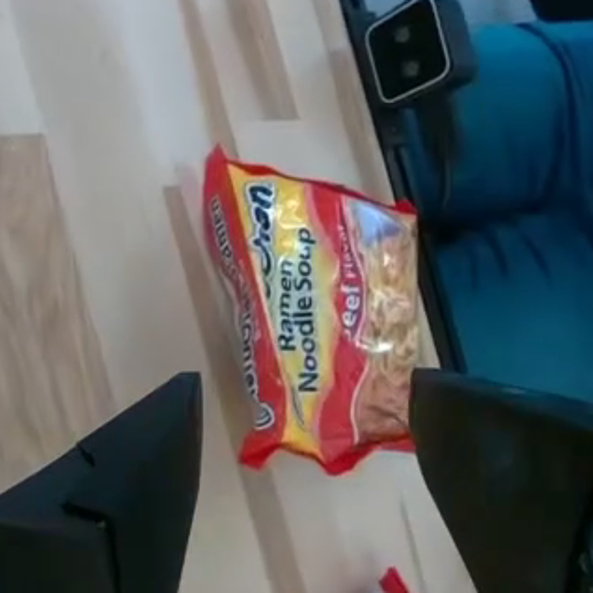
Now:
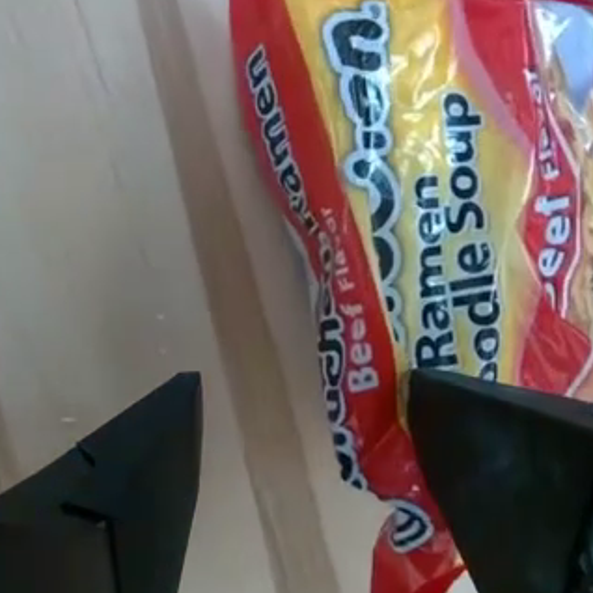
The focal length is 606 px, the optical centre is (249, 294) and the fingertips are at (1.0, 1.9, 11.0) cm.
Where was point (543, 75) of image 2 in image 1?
[349, 229]
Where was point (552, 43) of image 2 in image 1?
[355, 217]
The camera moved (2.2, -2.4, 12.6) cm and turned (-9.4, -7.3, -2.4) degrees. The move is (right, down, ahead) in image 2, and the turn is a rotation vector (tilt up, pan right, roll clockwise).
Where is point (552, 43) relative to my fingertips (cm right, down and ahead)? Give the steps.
In image 1: (355, 217)
Lens distortion: too large to triangulate
Depth ≈ 12.1 cm
Right of the camera = (x − centre x) × depth ÷ focal length = (552 − 249) × 12.1 ÷ 606 = 6.0 cm
Down from the camera = (y − centre y) × depth ÷ focal length = (43 − 294) × 12.1 ÷ 606 = -5.0 cm
From the fingertips = (right, down, depth) − fingertips = (6.0, -5.0, 12.1) − (1.0, 1.9, 11.0) = (5.0, -6.9, 1.1) cm
Between the fingers? no
